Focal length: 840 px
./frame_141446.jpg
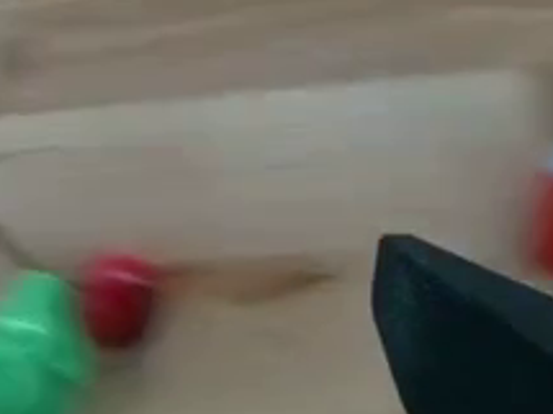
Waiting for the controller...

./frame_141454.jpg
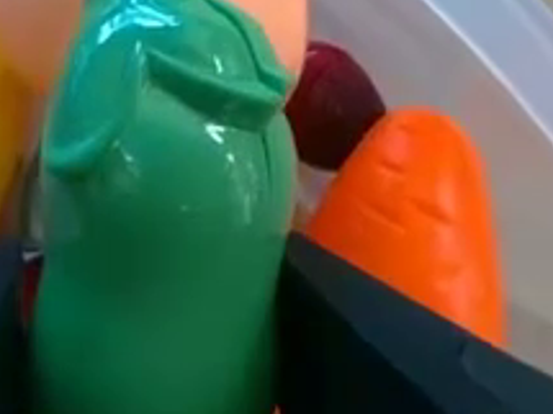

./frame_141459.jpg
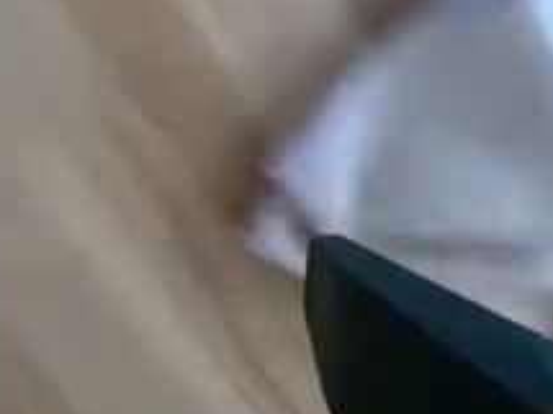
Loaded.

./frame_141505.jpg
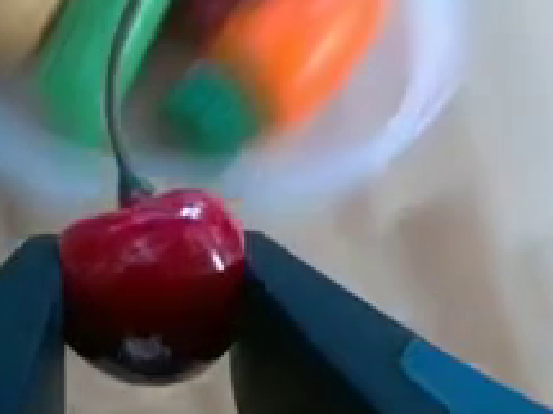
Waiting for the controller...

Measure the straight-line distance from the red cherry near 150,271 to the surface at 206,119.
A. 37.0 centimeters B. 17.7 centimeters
B. 17.7 centimeters
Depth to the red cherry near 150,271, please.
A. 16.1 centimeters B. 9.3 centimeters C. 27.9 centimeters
B. 9.3 centimeters
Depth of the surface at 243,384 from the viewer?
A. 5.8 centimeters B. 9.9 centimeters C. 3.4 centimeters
B. 9.9 centimeters
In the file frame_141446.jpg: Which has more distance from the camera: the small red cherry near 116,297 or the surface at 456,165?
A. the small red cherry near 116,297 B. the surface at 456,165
B. the surface at 456,165
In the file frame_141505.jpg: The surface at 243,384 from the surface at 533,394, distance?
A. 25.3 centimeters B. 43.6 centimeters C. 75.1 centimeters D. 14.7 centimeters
A. 25.3 centimeters
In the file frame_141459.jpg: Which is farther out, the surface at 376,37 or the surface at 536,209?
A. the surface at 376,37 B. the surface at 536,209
B. the surface at 536,209
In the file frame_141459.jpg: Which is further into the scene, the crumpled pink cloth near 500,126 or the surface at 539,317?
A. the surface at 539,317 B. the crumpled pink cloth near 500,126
A. the surface at 539,317
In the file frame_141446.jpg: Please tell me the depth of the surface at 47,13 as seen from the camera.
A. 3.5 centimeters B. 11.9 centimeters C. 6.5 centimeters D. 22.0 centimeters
D. 22.0 centimeters
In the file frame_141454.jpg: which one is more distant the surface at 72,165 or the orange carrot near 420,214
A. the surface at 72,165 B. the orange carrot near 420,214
B. the orange carrot near 420,214
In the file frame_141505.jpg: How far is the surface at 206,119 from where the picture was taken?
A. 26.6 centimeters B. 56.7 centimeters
A. 26.6 centimeters
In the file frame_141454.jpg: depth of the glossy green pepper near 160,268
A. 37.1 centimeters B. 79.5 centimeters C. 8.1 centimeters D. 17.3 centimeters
C. 8.1 centimeters
